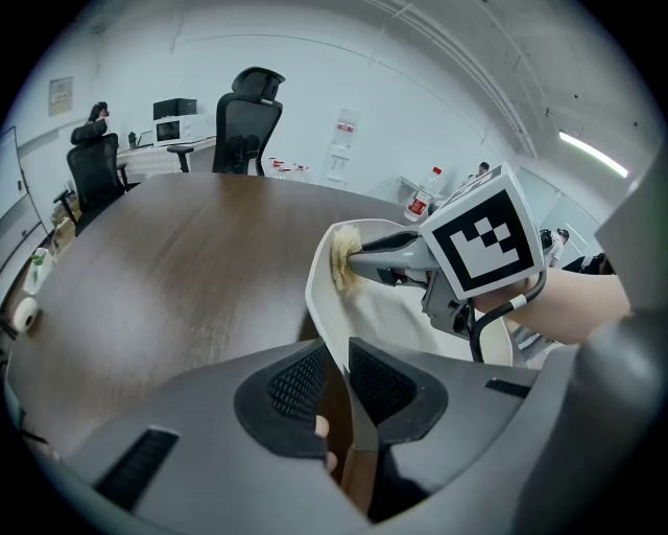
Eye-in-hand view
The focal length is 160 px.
Going by depth from the camera, is the surface at column 209, row 164 the nearer one relative to the surface at column 305, row 173? Write 1 for yes and 0 for no. -> 1
What distance separates the surface at column 317, row 155 from the camera? -> 1.92 meters
The surface at column 424, row 128 — depth? -> 1.85 meters
From the surface at column 209, row 164, how far is the surface at column 305, row 173? -> 1.18 meters
need distance the surface at column 384, row 212 to the surface at column 317, row 155 -> 1.93 meters
Give me the depth of the surface at column 249, row 278. -> 0.22 meters
Give me the range from the camera to the surface at column 384, row 212. -> 0.58 meters
Depth estimate for the surface at column 476, row 293, please. -> 0.09 meters
